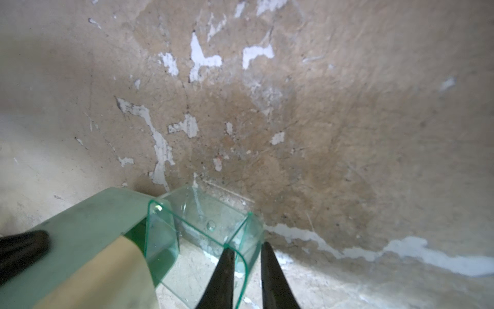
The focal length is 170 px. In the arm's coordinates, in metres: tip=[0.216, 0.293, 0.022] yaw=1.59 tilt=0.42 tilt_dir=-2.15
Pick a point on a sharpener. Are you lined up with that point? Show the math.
Sharpener: pixel (87, 240)
Going straight down, the gripper lands at: (246, 253)
Gap right in the image ≈ -0.070 m
Gap up in the image ≈ 0.013 m
Image right, in the arm's axes = (cos(yaw), sin(yaw)) = (cos(1.59), sin(1.59)) = (-0.019, 1.000)
Image up, in the arm's axes = (-sin(yaw), cos(yaw)) = (-1.000, -0.019)
Move = gap right × image right + gap up × image up = -0.070 × (-0.019, 1.000) + 0.013 × (-1.000, -0.019) = (-0.012, -0.070) m
New position = tip + move = (0.216, 0.293) + (-0.012, -0.070) = (0.204, 0.223) m
Length of the move = √((-0.012)² + (-0.070)²) = 0.071 m
Lined up (within 0.02 m)? 0.071 ≥ 0.02, so no
